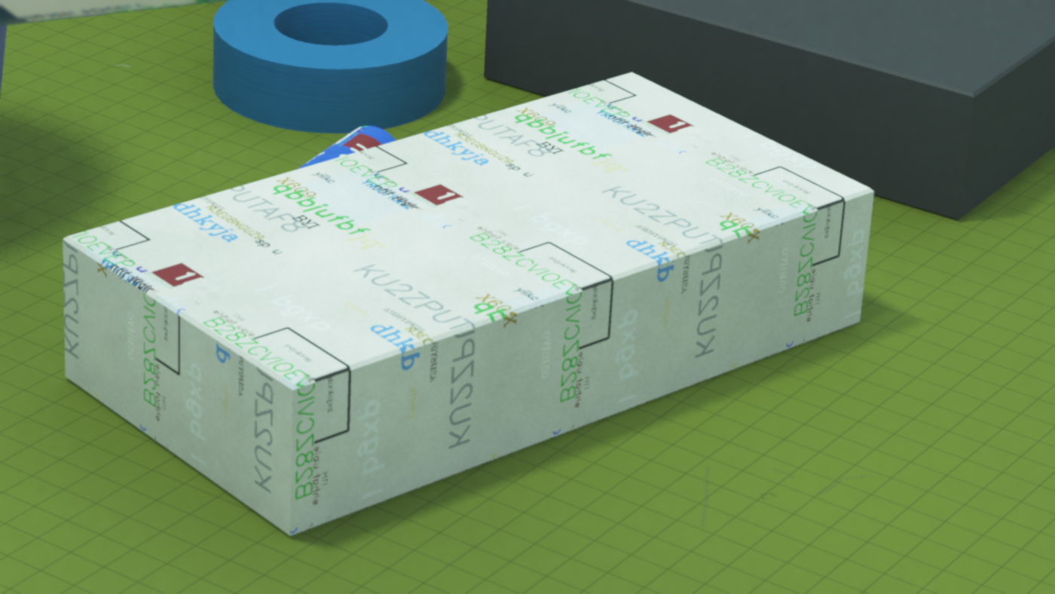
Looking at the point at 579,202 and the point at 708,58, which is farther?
the point at 708,58

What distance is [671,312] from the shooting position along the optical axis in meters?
0.726

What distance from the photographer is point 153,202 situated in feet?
2.681

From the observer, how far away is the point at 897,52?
0.837 m

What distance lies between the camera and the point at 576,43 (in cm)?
87.8

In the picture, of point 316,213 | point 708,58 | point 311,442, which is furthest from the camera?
point 708,58

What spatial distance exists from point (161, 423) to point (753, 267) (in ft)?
0.473

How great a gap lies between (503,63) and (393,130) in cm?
4.6

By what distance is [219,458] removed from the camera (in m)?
0.685

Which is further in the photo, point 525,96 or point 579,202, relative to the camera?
point 525,96

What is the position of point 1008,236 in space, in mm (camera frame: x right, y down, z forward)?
(126, -16, 825)

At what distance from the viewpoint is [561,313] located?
2.301 ft

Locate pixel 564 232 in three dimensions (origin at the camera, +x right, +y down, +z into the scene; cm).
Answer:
(0.9, -1.5, 72.8)

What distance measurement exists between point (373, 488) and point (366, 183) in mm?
93

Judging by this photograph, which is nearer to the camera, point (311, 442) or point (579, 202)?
point (311, 442)

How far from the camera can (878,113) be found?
832 mm

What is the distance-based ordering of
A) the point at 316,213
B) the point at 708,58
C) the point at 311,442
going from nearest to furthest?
the point at 311,442 < the point at 316,213 < the point at 708,58

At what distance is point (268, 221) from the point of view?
0.725 m

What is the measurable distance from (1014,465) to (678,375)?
8.1cm

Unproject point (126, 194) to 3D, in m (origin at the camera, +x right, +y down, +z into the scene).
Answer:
(-0.104, -0.027, 0.820)

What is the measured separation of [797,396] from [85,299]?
0.549 ft

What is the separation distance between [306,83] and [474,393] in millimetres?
188

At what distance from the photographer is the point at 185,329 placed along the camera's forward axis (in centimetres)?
68.2
